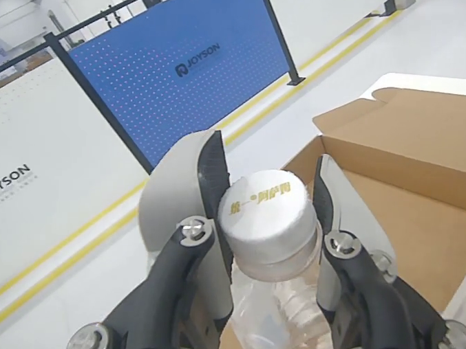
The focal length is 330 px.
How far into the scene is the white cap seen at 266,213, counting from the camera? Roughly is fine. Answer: Depth: 0.11 m.
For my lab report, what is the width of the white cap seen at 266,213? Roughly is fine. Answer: 0.03 m, roughly.
